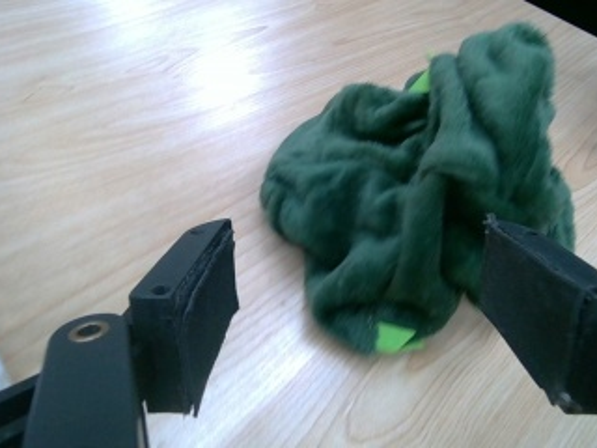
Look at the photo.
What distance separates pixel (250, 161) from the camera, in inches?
~10.3 in
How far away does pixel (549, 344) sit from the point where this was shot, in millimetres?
~74 mm
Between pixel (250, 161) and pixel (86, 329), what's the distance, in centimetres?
~20.0 cm
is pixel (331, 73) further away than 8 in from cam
yes
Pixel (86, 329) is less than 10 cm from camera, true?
yes
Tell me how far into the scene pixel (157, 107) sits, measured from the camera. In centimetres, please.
~28.3 cm
